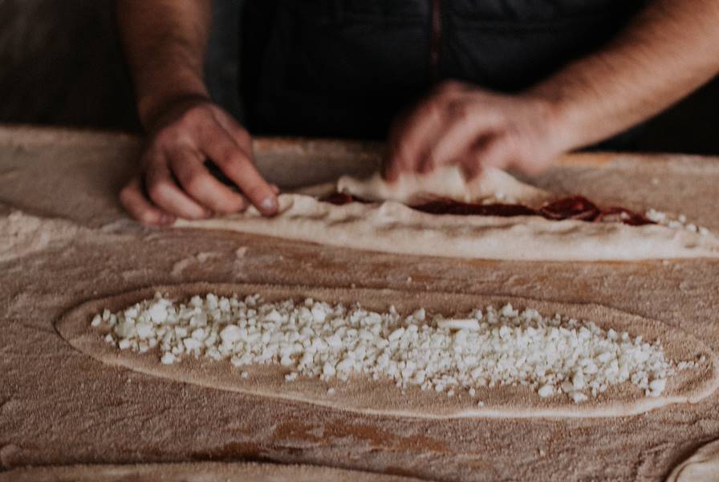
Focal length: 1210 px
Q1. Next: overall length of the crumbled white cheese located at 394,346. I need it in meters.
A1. 0.410

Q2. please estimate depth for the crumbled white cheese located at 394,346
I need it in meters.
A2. 0.824

